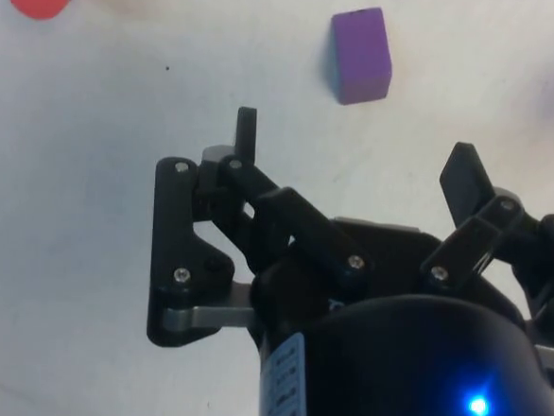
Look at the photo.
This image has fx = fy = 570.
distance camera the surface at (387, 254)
approximately 14.6 cm

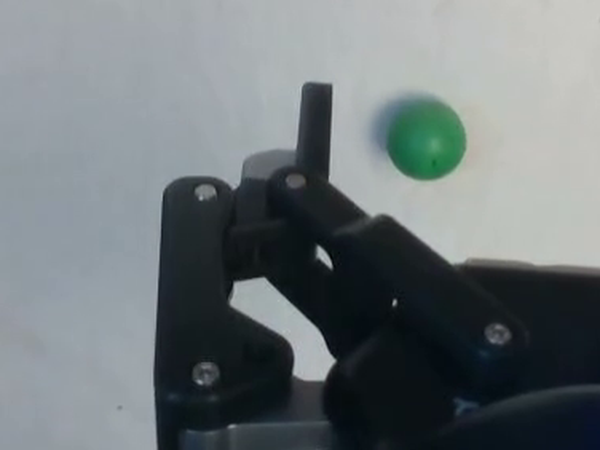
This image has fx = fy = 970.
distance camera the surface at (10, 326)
approximately 66.9 cm

